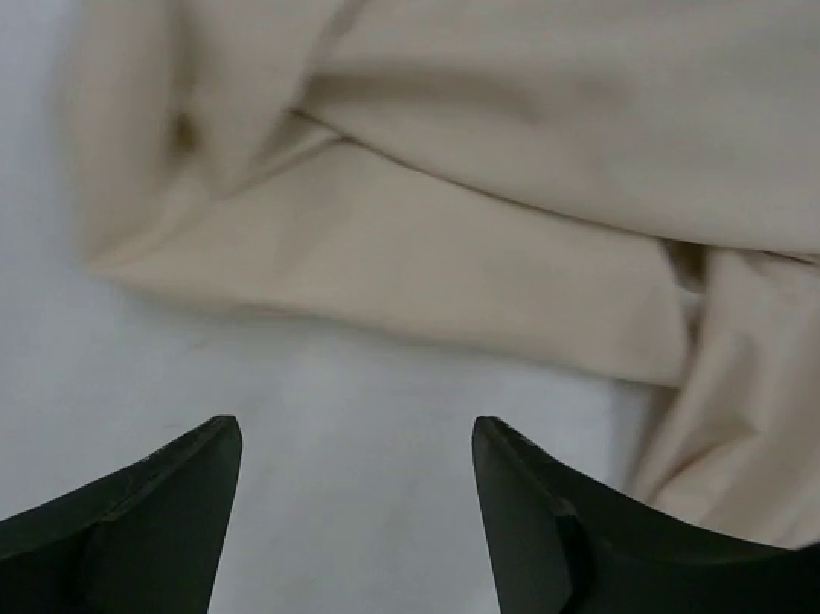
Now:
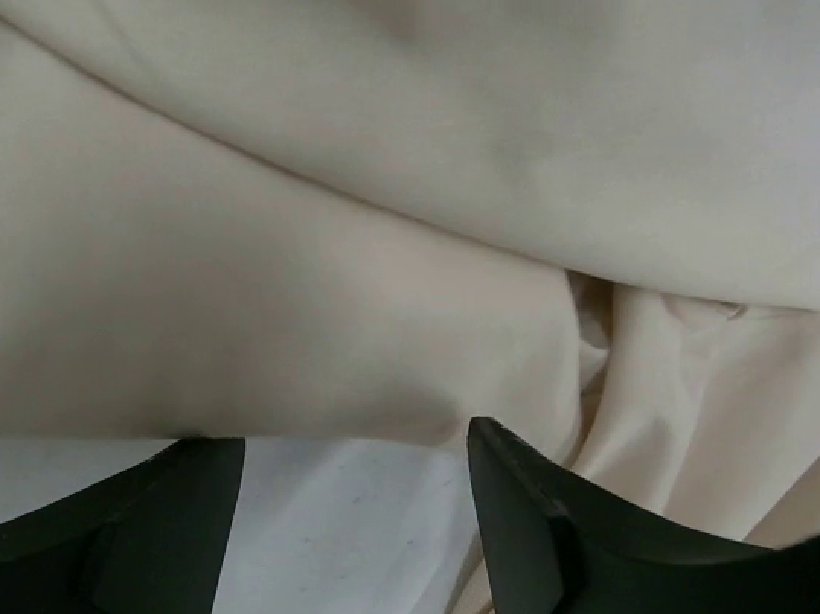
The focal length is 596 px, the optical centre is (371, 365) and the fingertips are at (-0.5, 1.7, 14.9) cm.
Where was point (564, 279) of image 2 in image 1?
[659, 245]
